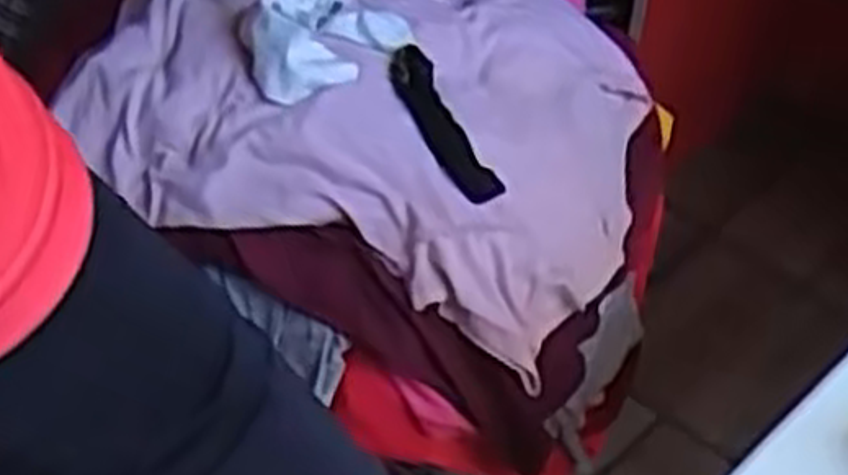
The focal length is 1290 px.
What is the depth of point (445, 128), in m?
1.039
